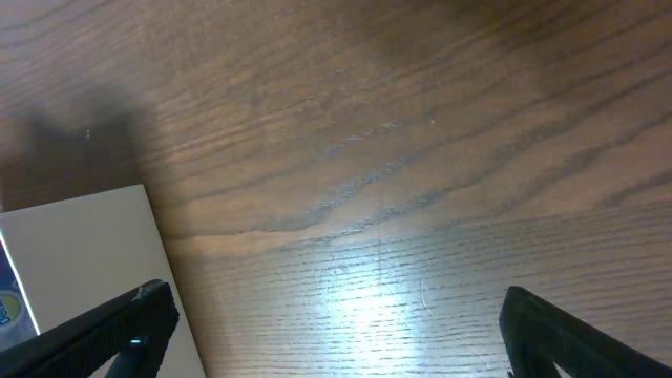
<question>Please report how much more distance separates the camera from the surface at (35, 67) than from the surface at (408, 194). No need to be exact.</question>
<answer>79 millimeters</answer>
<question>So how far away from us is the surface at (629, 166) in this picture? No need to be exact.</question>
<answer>161 millimeters</answer>
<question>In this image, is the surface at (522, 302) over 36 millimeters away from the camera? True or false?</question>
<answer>True</answer>
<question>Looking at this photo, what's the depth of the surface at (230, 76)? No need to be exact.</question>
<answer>220 millimeters</answer>
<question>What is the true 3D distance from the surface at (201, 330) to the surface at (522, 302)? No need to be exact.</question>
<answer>252 millimeters</answer>
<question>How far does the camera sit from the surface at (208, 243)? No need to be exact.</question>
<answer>250 millimeters</answer>
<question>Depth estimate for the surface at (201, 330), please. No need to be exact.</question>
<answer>267 millimeters</answer>
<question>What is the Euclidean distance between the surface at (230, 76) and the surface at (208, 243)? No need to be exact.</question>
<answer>119 millimeters</answer>
